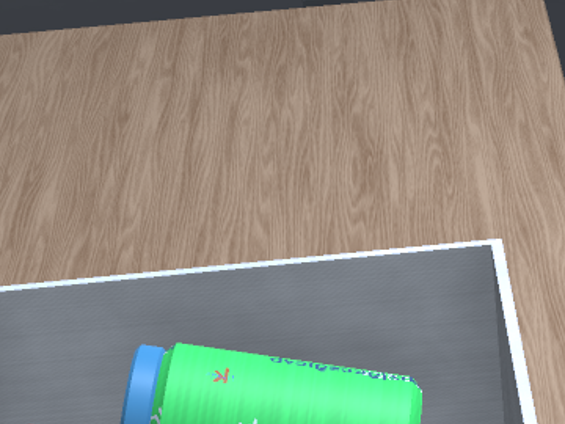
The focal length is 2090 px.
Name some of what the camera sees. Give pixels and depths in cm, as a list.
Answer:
- jar [286,418]: 105.1 cm

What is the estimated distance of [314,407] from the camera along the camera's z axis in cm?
105.4

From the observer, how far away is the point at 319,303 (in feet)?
3.720

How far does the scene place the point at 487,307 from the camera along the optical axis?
1134 millimetres

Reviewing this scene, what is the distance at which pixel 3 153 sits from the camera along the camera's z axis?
187.5 cm

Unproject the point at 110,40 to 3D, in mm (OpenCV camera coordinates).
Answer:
(-171, -171, 2107)

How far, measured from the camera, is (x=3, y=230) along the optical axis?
172.9 centimetres

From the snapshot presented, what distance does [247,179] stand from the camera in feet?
5.796

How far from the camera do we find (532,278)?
60.99 inches

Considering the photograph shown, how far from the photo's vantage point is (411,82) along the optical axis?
1.922 m
